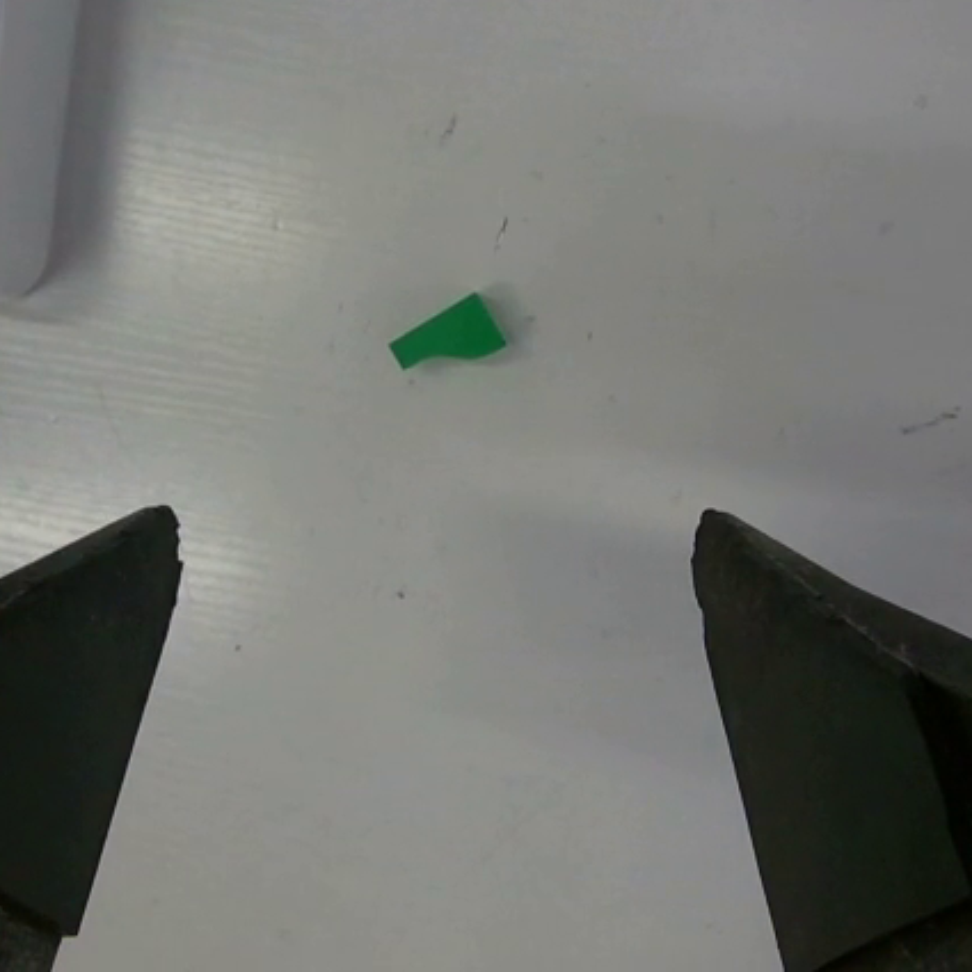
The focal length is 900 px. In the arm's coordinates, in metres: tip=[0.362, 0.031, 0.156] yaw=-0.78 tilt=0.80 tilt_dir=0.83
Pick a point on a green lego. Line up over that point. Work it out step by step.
Green lego: at (463, 332)
Where the gripper would land: (470, 440)
Error right in the image ≈ -0.001 m
Error up in the image ≈ 0.035 m
Image right, in the arm's axes = (cos(yaw), sin(yaw)) = (cos(-0.78), sin(-0.78)) = (0.711, -0.703)
Image up, in the arm's axes = (-sin(yaw), cos(yaw)) = (0.703, 0.711)
Move = error right × image right + error up × image up = -0.001 × (0.711, -0.703) + 0.035 × (0.703, 0.711) = (0.024, 0.026) m
Target = tip + move = (0.362, 0.031) + (0.024, 0.026) = (0.386, 0.057) m
Length of the move = √(0.024² + 0.026²) = 0.035 m
Lined up to begin with (within 0.02 m)? 0.035 ≥ 0.02, so no
